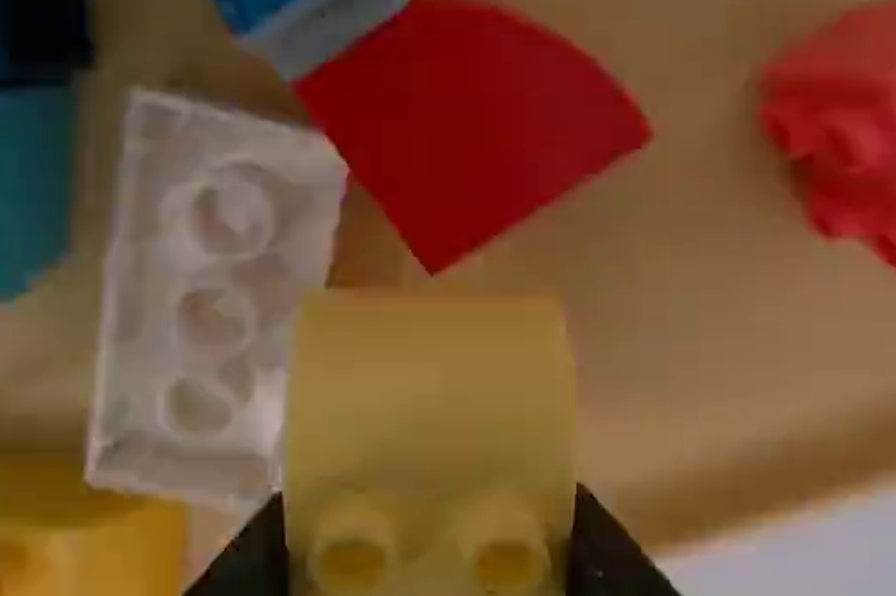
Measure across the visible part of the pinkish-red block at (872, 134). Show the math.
Physical span ≈ 3.4 cm
Opposite edges: (872, 6), (872, 248)
Apparent span = 248 - 6 = 242 px
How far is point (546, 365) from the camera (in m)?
0.08
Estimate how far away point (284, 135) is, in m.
0.09
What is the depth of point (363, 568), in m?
0.07
